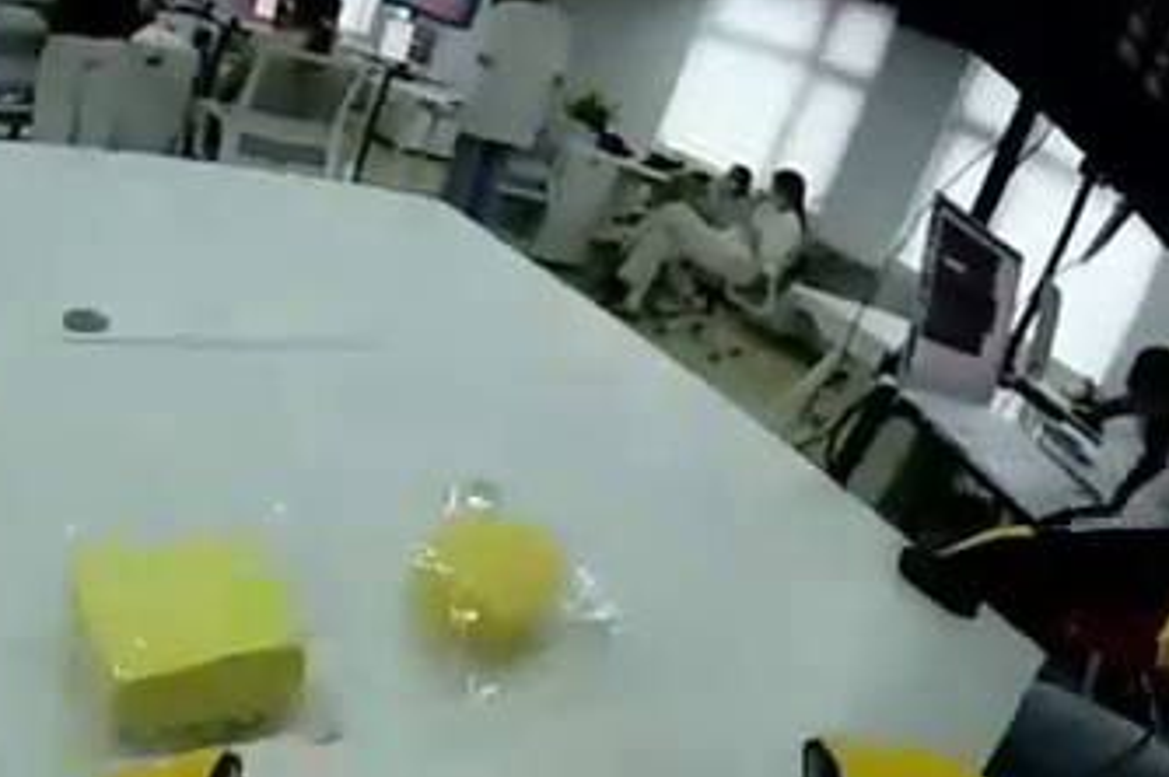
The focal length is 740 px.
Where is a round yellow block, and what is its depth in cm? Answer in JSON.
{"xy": [484, 586], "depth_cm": 36.5}
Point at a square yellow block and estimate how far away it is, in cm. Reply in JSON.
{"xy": [187, 642], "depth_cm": 25.1}
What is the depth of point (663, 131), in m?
5.558
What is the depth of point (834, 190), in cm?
470.3
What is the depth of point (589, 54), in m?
5.956
